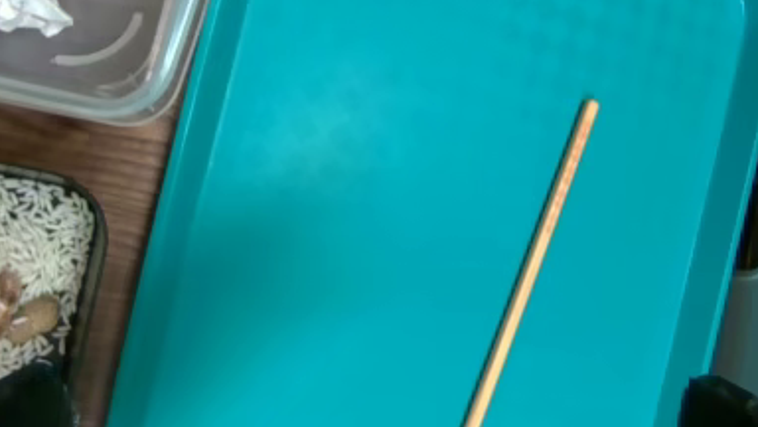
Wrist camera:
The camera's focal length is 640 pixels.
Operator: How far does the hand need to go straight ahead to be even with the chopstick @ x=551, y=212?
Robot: Approximately 220 millimeters.
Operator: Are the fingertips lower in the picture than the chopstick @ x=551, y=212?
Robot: Yes.
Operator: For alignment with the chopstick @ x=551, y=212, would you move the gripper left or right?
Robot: The chopstick @ x=551, y=212? right.
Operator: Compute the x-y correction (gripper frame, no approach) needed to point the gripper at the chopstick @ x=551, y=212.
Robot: You'd move 92 millimeters right and 94 millimeters down.
